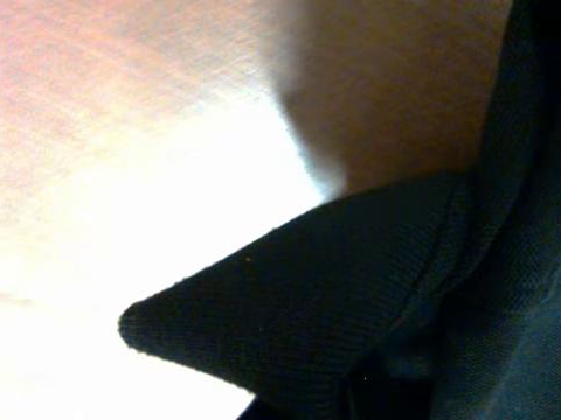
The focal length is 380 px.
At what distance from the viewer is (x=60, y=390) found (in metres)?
0.20

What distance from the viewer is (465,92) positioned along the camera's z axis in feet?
0.38

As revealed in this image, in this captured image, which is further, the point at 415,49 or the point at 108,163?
the point at 108,163

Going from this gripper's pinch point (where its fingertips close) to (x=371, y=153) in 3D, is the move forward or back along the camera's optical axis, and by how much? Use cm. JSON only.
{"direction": "forward", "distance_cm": 3.3}

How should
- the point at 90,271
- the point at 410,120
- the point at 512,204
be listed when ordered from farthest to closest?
the point at 90,271 > the point at 410,120 > the point at 512,204

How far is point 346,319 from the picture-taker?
7.7cm

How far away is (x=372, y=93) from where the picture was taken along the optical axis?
4.73 inches

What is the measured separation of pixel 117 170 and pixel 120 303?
6.2 centimetres

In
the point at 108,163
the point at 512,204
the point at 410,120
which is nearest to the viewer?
the point at 512,204

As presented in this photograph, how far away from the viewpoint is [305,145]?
0.13 metres

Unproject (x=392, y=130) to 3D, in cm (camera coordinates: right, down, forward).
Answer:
(3.7, -2.7, 12.3)

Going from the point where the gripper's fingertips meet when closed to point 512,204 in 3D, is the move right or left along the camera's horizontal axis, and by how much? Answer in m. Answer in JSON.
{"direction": "right", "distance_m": 0.056}

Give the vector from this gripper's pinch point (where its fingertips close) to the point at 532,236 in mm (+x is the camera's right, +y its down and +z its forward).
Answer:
(62, -26, 4)

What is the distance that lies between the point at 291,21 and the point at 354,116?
35 mm

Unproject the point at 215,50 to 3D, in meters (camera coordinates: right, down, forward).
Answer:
(-0.020, -0.051, 0.123)

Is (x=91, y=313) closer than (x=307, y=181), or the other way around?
(x=307, y=181)

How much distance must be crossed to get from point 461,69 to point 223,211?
0.311 ft

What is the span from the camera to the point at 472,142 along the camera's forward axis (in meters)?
0.12

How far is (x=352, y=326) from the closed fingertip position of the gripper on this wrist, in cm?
2.1

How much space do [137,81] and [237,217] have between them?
0.189 ft

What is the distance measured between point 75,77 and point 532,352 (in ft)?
0.63

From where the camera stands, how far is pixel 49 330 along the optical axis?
0.18 m

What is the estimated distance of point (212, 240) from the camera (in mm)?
152

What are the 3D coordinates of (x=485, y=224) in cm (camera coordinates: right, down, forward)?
(5.7, 0.4, 10.1)

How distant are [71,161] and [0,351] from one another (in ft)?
0.37

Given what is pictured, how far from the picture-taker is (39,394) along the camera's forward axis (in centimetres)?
20.4
